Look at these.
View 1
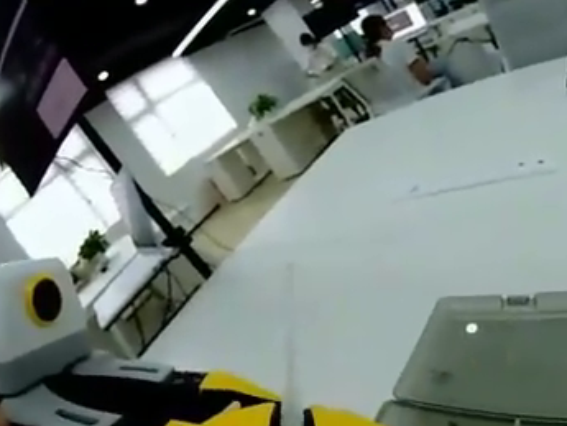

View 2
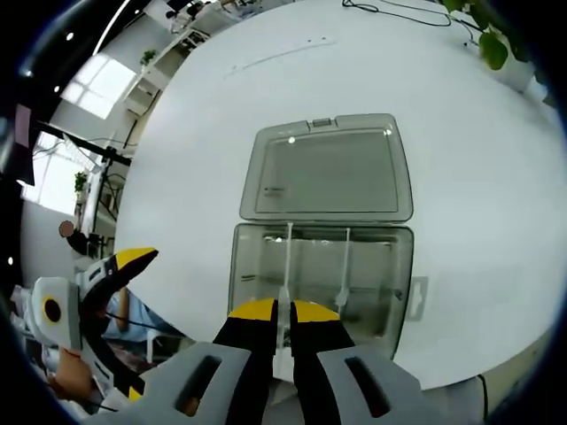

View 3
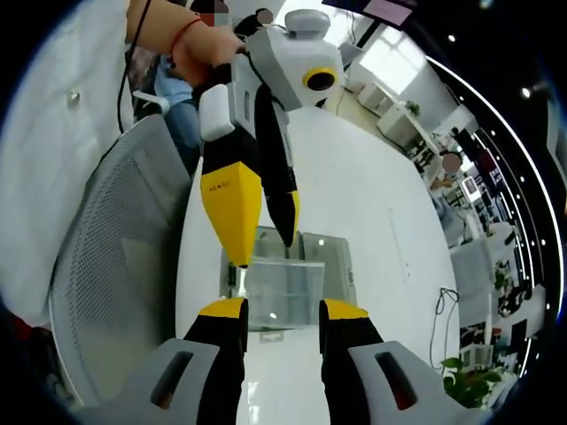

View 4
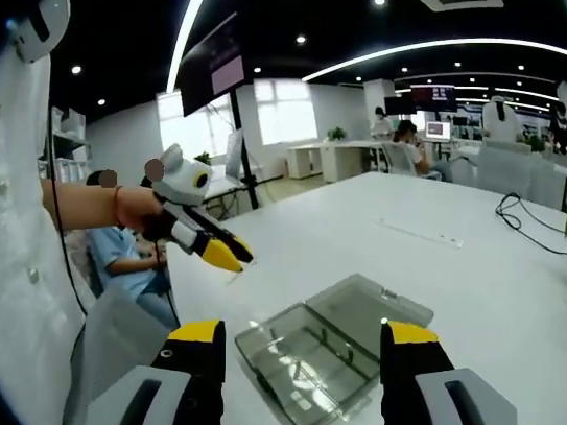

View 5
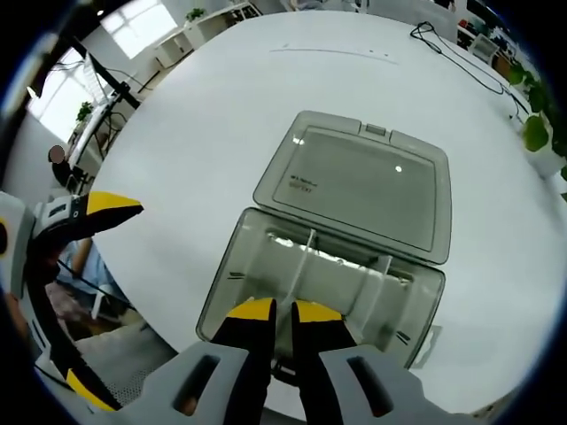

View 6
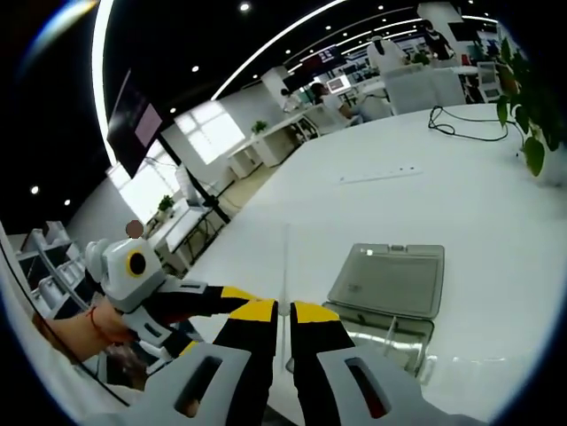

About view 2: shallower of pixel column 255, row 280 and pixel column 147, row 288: pixel column 255, row 280
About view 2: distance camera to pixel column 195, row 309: 0.24 meters
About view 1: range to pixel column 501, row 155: 0.49 meters
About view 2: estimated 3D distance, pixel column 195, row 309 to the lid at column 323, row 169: 0.27 meters
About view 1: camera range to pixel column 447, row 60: 2.12 meters
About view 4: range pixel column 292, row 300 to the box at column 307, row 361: 0.14 meters
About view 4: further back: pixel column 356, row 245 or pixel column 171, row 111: pixel column 171, row 111
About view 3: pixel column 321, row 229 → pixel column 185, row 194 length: 0.29 meters
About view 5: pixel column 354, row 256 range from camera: 0.15 meters
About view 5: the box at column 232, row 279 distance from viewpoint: 0.15 meters
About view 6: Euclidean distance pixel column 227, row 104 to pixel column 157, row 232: 4.58 meters
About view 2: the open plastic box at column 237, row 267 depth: 0.18 meters
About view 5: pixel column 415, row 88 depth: 0.19 meters
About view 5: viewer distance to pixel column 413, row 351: 0.08 meters
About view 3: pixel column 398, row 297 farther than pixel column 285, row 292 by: 0.11 meters
